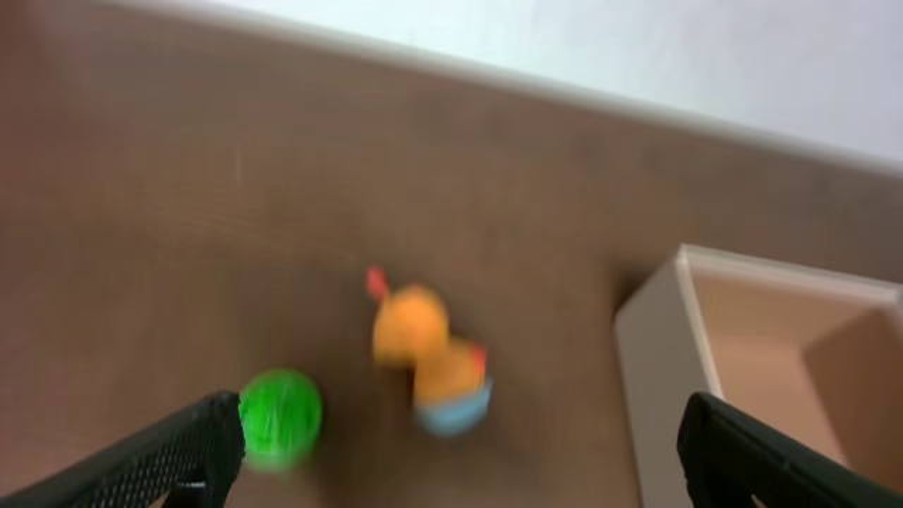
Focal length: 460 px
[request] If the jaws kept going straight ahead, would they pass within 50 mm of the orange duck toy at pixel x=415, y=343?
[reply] No
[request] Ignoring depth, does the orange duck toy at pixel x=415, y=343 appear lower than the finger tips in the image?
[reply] No.
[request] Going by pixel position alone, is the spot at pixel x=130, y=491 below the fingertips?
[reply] Yes.
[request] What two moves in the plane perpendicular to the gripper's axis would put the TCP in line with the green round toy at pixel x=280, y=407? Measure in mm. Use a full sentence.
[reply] To line the gripper up with the green round toy at pixel x=280, y=407 in its own frame, it should move 106 mm to the left and 134 mm down.
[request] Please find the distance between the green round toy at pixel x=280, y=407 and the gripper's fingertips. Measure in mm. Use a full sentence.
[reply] The green round toy at pixel x=280, y=407 is located 220 mm from the end effector's fingertips.
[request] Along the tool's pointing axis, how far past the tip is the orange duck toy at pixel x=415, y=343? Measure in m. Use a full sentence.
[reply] Along where the gripper points, the separation between its tips and the orange duck toy at pixel x=415, y=343 is 0.178 m.
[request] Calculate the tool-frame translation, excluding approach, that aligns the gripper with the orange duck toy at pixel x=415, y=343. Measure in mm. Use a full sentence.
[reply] To center the orange duck toy at pixel x=415, y=343 on the tool axis, the gripper moves 26 mm to the left and 116 mm down.
